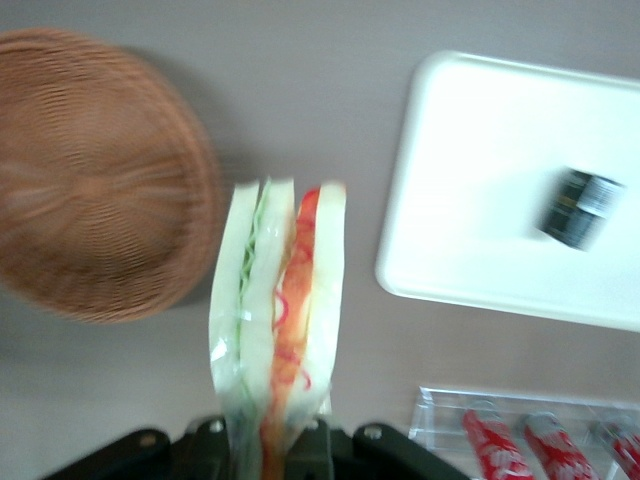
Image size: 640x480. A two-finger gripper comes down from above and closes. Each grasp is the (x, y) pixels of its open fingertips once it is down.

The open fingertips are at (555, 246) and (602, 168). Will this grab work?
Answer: Yes

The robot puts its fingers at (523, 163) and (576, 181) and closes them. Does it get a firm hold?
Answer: No

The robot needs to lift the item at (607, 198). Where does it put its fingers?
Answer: [[560, 246], [593, 165]]

